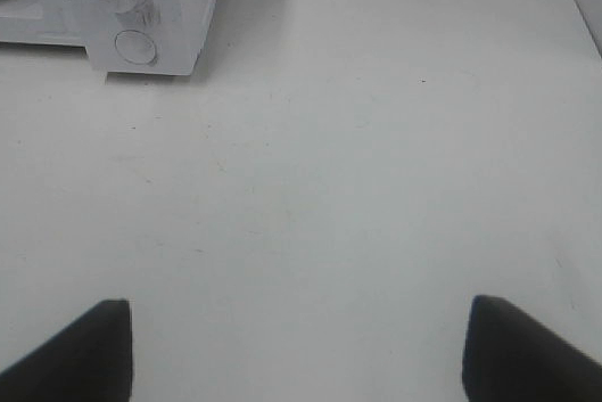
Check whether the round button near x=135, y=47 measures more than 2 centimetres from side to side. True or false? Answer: True.
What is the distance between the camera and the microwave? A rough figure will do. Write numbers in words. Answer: Forty-five centimetres.
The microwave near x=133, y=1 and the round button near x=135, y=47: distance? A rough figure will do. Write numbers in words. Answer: Six centimetres.
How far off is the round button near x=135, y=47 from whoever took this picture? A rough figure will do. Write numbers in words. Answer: Fifty centimetres.
